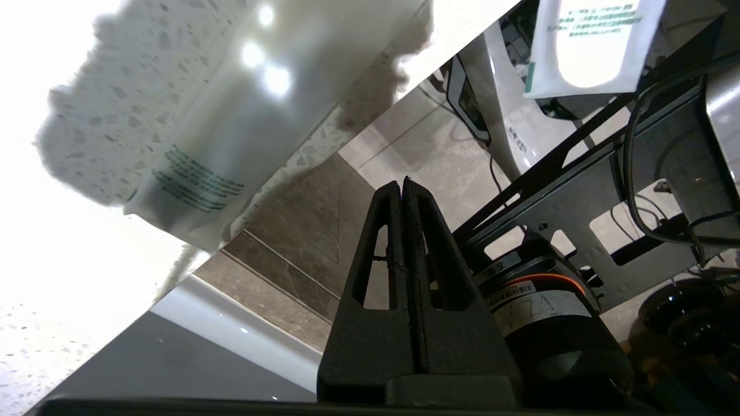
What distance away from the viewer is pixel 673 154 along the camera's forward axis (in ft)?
0.759

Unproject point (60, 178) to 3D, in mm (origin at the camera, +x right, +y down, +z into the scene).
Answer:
(-113, -12, 136)

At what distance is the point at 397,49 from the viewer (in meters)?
0.117

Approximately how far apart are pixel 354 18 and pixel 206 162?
0.205 feet

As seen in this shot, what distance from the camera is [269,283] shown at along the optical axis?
1.796 feet

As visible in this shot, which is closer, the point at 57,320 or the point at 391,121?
the point at 57,320

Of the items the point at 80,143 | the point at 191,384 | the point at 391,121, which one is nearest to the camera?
the point at 80,143

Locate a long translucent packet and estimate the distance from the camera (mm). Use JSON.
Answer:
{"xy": [196, 144], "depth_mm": 116}

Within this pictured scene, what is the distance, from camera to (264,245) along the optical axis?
58.9 centimetres

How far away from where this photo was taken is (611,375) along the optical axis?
21.0cm

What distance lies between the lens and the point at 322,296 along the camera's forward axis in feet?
2.108

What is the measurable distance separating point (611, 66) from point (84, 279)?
225 mm

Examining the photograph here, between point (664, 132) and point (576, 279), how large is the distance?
0.106 metres

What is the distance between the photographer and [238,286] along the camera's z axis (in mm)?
540

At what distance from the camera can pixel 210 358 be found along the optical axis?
23.31 inches

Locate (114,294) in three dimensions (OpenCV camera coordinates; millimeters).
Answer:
(-117, 38, 171)

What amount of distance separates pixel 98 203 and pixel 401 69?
12.4 centimetres

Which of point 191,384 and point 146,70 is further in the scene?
point 191,384
